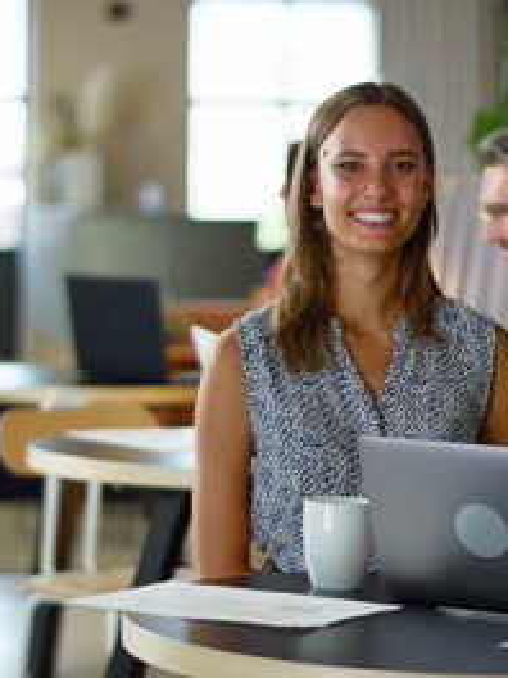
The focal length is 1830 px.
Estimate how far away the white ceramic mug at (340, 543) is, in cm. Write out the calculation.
Opposite edges: (336, 496), (336, 592)
Actual size ~ 10.4 cm
Size in the image = 592 - 496 = 96 px
Distance from the camera = focal length * actual size / size in the image = 1830 * 10.4 / 96 = 198.2 cm
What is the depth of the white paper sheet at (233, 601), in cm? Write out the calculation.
Opposite edges: (69, 601), (398, 607)
Actual size ~ 33.5 cm
Size in the image = sqrt((398 - 69)**2 + (607 - 601)**2) = 329 px
Distance from the camera = focal length * actual size / size in the image = 1830 * 33.5 / 329 = 186.3 cm
